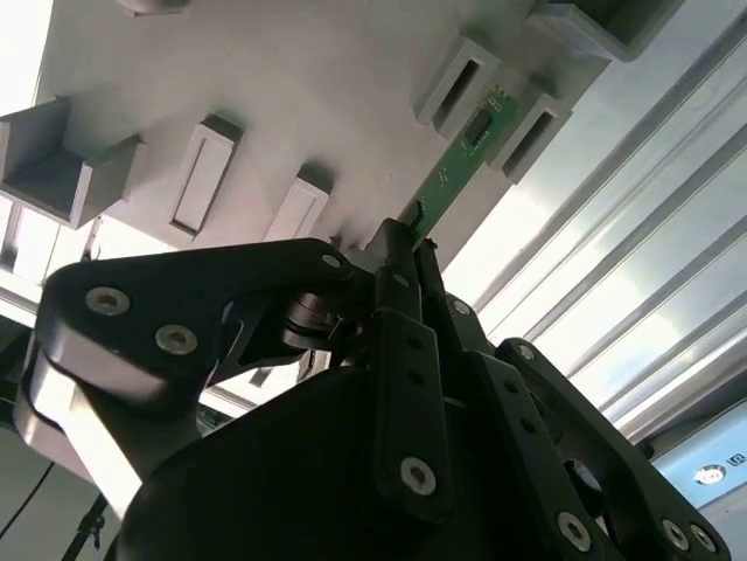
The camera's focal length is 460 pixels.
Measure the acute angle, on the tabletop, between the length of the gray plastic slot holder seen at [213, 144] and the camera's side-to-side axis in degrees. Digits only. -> 60
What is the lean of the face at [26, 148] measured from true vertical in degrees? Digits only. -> 4
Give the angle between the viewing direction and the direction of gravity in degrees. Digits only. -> 32
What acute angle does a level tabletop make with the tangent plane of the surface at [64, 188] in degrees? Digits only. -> 79
